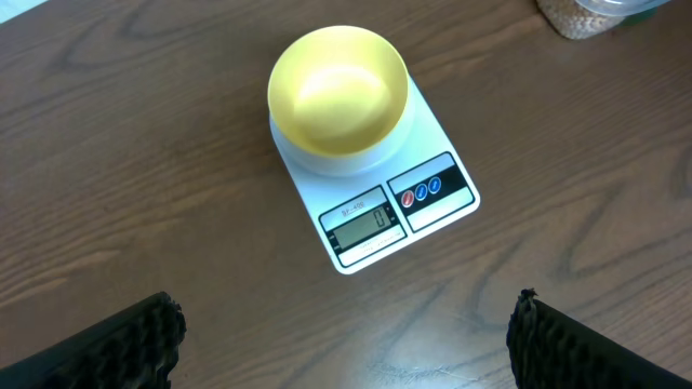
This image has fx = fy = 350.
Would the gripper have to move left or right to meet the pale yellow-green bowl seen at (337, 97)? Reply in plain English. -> Left, no doubt.
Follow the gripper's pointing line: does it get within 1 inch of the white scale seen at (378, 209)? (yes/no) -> No
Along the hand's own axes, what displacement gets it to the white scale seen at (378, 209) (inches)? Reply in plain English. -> Go 1 inch right, 3 inches down and 9 inches forward.
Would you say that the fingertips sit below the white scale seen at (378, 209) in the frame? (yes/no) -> Yes.
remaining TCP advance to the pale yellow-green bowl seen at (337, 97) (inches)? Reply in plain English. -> Something like 10 inches.
